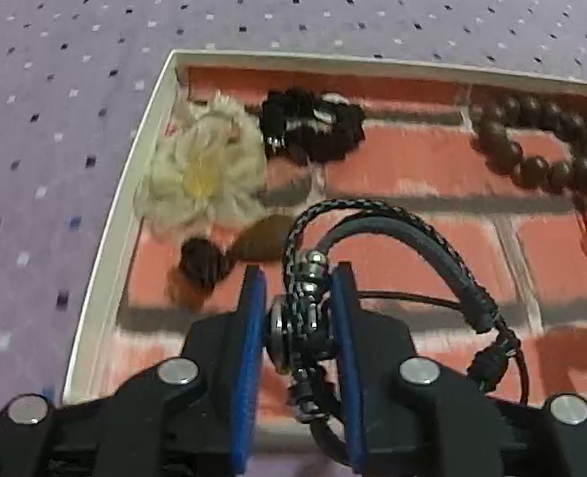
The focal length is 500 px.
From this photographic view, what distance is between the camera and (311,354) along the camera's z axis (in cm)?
10.7

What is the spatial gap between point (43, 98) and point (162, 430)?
1.085 feet

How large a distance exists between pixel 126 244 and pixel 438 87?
0.23 meters

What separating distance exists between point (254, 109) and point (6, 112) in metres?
0.19

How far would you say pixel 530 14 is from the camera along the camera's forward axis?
45.8 cm

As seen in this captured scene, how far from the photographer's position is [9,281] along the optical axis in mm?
227

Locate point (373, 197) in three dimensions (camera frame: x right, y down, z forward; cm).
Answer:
(4.6, -2.3, 27.9)

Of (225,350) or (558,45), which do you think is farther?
(558,45)

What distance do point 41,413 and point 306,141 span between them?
0.24 m

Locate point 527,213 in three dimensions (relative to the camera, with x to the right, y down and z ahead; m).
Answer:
(0.142, -0.011, 0.277)

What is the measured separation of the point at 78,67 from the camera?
1.152ft

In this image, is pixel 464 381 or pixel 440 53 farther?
pixel 440 53

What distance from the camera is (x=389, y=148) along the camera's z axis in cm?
30.5

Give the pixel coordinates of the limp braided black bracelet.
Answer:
(374, 256)

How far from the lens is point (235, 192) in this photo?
10.08 inches

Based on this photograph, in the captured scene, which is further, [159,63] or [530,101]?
[159,63]

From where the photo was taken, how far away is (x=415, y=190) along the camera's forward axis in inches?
11.19

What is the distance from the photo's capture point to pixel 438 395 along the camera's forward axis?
7.4cm
